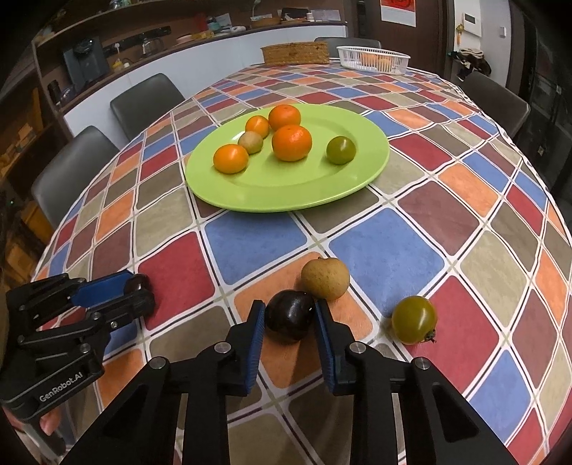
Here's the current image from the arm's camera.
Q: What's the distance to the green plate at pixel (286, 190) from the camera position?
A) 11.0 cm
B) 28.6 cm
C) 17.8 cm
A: C) 17.8 cm
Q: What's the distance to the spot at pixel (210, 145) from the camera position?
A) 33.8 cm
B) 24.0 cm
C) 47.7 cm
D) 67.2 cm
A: B) 24.0 cm
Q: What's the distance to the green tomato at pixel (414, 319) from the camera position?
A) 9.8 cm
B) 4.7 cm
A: A) 9.8 cm
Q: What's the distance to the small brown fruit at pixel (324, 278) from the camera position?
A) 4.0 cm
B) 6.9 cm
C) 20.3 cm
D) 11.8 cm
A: D) 11.8 cm
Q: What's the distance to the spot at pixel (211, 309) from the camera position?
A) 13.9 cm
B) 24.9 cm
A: A) 13.9 cm
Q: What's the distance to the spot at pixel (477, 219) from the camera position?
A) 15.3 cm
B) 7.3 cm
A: A) 15.3 cm
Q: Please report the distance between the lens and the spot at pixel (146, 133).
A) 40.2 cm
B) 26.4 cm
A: A) 40.2 cm
